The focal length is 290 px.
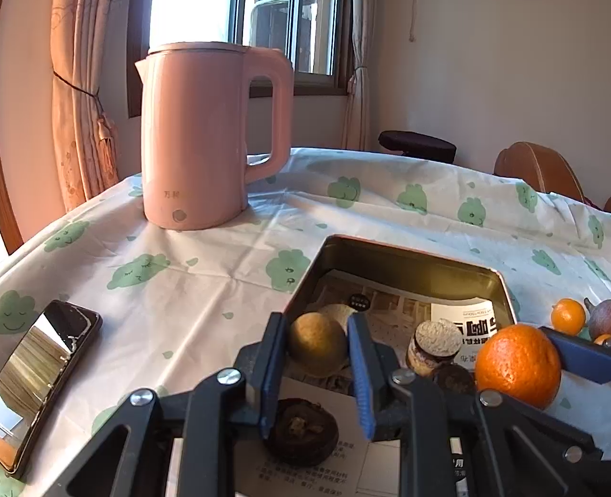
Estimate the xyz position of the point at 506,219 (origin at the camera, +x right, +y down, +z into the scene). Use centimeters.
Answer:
(29.8, -4.4, 35.7)

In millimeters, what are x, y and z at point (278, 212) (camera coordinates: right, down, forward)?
(-34, -44, 362)

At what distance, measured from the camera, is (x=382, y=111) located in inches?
91.81

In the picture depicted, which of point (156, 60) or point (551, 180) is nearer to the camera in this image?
point (156, 60)

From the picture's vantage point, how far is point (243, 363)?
87mm

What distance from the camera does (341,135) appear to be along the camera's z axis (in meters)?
2.236

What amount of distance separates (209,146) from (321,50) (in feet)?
6.924

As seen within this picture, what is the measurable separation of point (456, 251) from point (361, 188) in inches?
6.20

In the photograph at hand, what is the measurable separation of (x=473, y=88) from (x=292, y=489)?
8.653 ft

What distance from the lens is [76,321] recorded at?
6.91 inches

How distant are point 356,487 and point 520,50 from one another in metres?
2.752

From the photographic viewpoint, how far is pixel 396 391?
0.073 metres

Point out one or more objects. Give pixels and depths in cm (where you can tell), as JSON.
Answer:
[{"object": "rectangular metal tin", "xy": [408, 263], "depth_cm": 22.6}, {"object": "round yellowish-brown fruit", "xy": [316, 344], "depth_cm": 10.6}, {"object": "cloud-patterned cloth", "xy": [210, 265], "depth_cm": 26.5}, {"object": "pink kettle", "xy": [210, 136], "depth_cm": 28.8}, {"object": "dark wrinkled fruit", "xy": [302, 430], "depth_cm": 11.7}, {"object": "phone", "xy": [36, 382]}]

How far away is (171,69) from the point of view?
0.234 metres

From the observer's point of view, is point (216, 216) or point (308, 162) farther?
point (308, 162)

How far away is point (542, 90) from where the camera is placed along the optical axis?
4.928 ft

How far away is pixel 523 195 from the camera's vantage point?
0.369 m

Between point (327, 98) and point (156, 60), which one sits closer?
point (156, 60)
